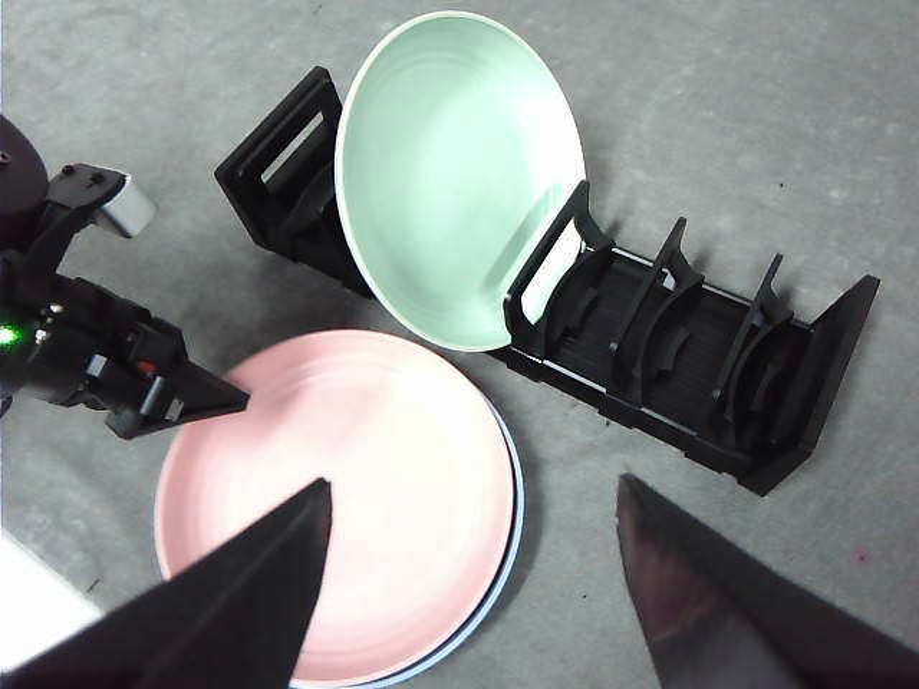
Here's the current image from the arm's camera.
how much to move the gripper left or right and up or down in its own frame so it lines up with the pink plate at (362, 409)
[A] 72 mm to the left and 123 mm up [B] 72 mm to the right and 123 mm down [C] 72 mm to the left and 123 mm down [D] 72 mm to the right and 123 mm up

[C] 72 mm to the left and 123 mm down

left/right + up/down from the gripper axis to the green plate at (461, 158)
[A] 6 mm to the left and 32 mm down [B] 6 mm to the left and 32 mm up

[B] 6 mm to the left and 32 mm up

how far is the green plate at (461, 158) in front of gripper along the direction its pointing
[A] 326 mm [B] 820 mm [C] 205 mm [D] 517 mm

[A] 326 mm

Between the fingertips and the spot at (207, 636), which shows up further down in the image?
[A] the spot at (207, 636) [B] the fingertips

[A] the spot at (207, 636)

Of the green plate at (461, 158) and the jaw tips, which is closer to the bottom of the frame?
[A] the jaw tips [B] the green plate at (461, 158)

[A] the jaw tips

